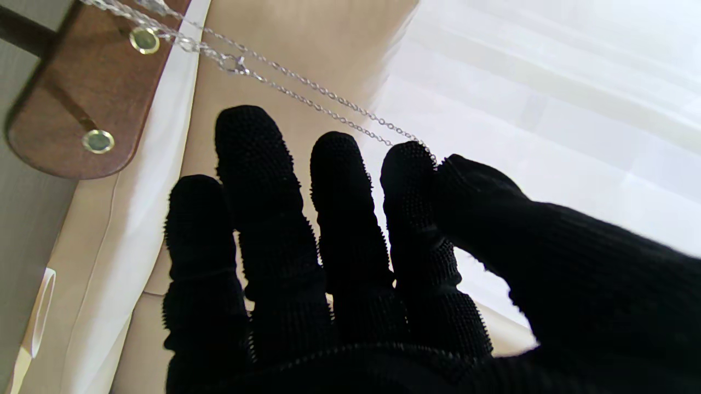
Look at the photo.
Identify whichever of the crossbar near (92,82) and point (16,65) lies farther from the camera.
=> I'd go with point (16,65).
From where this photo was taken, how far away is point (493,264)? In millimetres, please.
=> 70 millimetres, roughly.
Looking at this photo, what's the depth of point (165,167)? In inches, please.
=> Approximately 14.5 inches.
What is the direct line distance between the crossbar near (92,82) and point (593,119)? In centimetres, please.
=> The distance is about 39.1 centimetres.
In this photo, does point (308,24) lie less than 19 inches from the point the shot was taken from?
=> Yes.
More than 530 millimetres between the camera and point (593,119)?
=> No.
